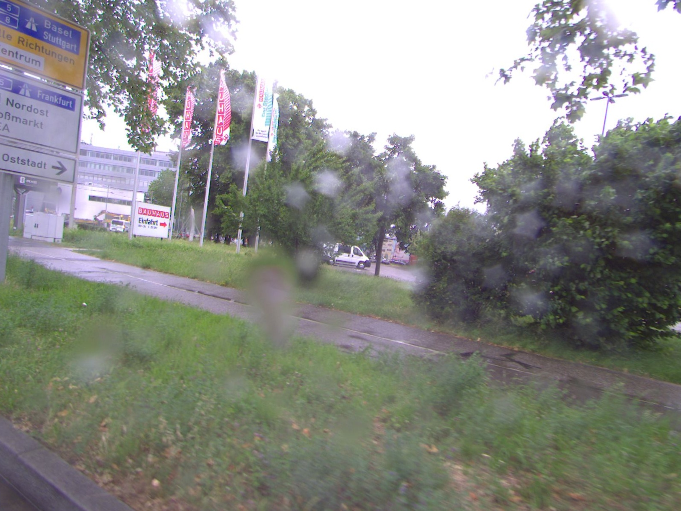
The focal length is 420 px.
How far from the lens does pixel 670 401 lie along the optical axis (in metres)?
5.82

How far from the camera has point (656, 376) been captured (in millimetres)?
7207

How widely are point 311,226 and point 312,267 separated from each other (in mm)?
1499

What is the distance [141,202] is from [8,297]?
21.4m

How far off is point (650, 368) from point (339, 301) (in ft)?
23.0

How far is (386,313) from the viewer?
10496 mm

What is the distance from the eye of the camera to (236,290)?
12.6 m

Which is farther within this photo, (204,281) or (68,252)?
(204,281)

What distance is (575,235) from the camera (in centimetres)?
794

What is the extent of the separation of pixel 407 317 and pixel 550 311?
3.42 m

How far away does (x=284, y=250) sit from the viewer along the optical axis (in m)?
14.1

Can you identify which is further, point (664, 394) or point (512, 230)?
point (512, 230)

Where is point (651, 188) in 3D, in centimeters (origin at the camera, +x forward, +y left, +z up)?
(707, -537, 112)

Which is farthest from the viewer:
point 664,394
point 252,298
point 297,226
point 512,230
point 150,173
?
point 297,226

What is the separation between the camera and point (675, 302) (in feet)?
24.5

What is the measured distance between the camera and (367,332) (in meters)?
8.33

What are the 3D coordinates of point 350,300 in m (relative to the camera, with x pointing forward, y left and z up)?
(11.97, -0.29, -1.25)

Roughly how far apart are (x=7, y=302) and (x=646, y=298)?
10.5 meters

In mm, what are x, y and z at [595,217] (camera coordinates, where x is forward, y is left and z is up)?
(8078, -5005, 719)

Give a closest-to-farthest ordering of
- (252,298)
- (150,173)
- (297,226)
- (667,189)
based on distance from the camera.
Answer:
1. (667,189)
2. (150,173)
3. (252,298)
4. (297,226)

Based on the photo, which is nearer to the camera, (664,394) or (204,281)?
(664,394)

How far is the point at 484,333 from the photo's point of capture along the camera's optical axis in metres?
9.25

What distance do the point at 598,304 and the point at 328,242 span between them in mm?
8158
